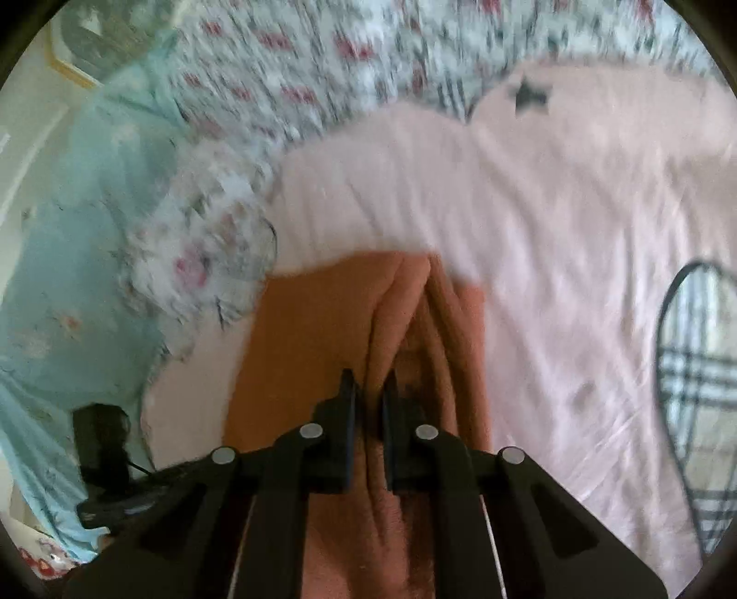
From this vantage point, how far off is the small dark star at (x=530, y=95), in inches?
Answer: 6.6 inches
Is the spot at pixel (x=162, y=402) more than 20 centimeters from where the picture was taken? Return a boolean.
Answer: true
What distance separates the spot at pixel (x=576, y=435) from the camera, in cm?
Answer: 11.7 centimeters
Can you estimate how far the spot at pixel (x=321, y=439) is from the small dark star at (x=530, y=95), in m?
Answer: 0.285 meters
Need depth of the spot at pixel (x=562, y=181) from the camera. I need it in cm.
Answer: 15.2 centimeters
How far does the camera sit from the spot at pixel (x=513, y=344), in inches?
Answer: 6.2 inches
